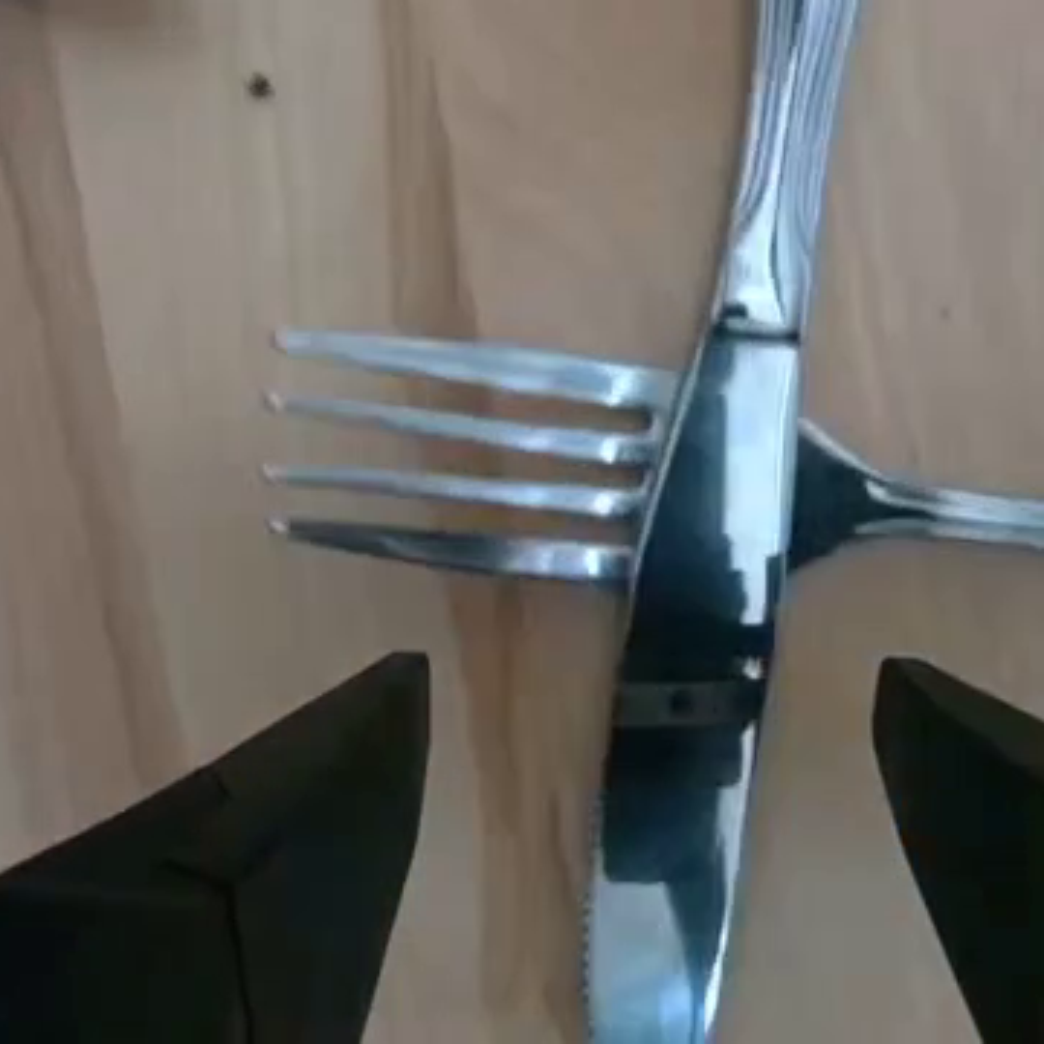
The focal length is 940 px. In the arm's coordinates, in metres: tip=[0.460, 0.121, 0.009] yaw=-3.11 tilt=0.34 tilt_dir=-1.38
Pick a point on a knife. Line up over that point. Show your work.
Knife: at (688, 607)
Where the gripper would land: (659, 676)
Offset right in the image ≈ 0.004 m
Offset up in the image ≈ 0.009 m
Image right, in the arm's axes = (cos(yaw), sin(yaw)) = (cos(-3.11), sin(-3.11)) = (-1.000, -0.032)
Image up, in the arm's axes = (-sin(yaw), cos(yaw)) = (0.032, -1.000)
Move = offset right × image right + offset up × image up = 0.004 × (-1.000, -0.032) + 0.009 × (0.032, -1.000) = (-0.004, -0.009) m
Target = tip + move = (0.460, 0.121) + (-0.004, -0.009) = (0.456, 0.112) m
Length of the move = √((-0.004)² + (-0.009)²) = 0.010 m
Lined up before moving (within 0.02 m)? 0.010 < 0.02, so yes
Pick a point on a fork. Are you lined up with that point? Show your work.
Fork: at (607, 381)
Where the gripper would land: (659, 676)
Offset right in the image ≈ -0.006 m
Offset up in the image ≈ 0.037 m
Image right, in the arm's axes = (cos(yaw), sin(yaw)) = (cos(-3.11), sin(-3.11)) = (-1.000, -0.032)
Image up, in the arm's axes = (-sin(yaw), cos(yaw)) = (0.032, -1.000)
Move = offset right × image right + offset up × image up = -0.006 × (-1.000, -0.032) + 0.037 × (0.032, -1.000) = (0.007, -0.037) m
Target = tip + move = (0.460, 0.121) + (0.007, -0.037) = (0.467, 0.084) m
Length of the move = √(0.007² + (-0.037)²) = 0.038 m
Lined up (within 0.02 m)? 0.038 ≥ 0.02, so no
